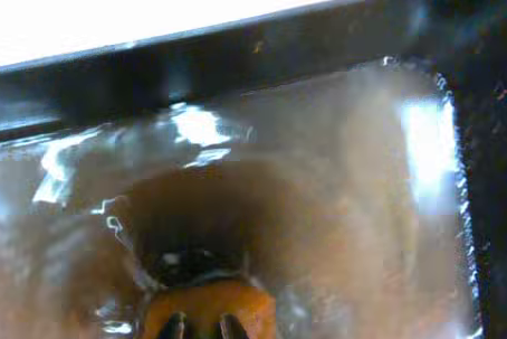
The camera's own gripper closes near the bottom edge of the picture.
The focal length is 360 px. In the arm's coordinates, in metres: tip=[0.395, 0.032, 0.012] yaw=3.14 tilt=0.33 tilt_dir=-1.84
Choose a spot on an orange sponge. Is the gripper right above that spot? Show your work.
Orange sponge: pixel (203, 325)
Where the gripper would land: (200, 333)
Offset right in the image ≈ 0.000 m
Offset up in the image ≈ 0.005 m
Image right, in the arm's axes = (cos(yaw), sin(yaw)) = (cos(3.14), sin(3.14)) = (-1.000, 0.002)
Image up, in the arm's axes = (-sin(yaw), cos(yaw)) = (-0.002, -1.000)
Move = offset right * image right + offset up * image up = 0.000 * (-1.000, 0.002) + 0.005 * (-0.002, -1.000) = (0.000, -0.005) m
Goal = tip + move = (0.395, 0.032) + (0.000, -0.005) = (0.395, 0.027) m
Length of the move = sqrt(0.000^2 + (-0.005)^2) = 0.005 m
Lined up (within 0.02 m)? 0.005 < 0.02, so yes
